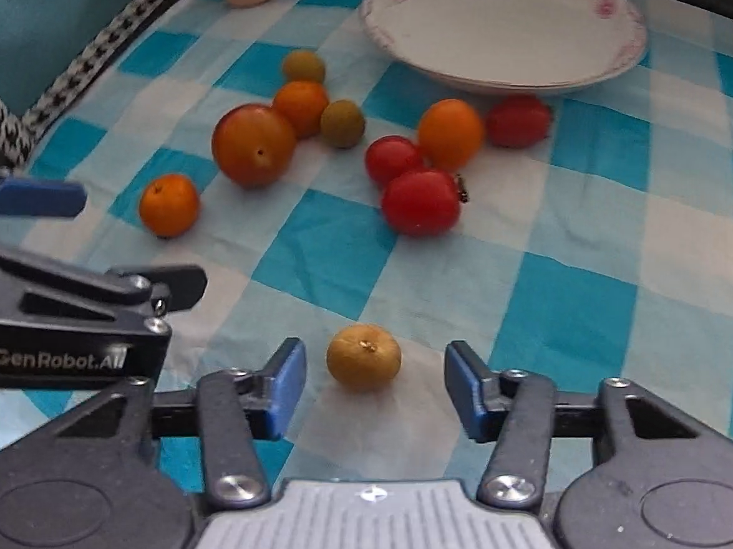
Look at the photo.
Is the width of the small yellow fruit at (365,357) smaller than 0.068 m? Yes
which way should the small orange at (169,206) move sideways to be horizontally centered in the image? one word please. Right
Toward which side of the frame must the small yellow fruit at (365,357) be moved to get to the small orange at (169,206)? Say left or right. Left
In the photo, compared with the small yellow fruit at (365,357), is the small orange at (169,206) down or up? Up
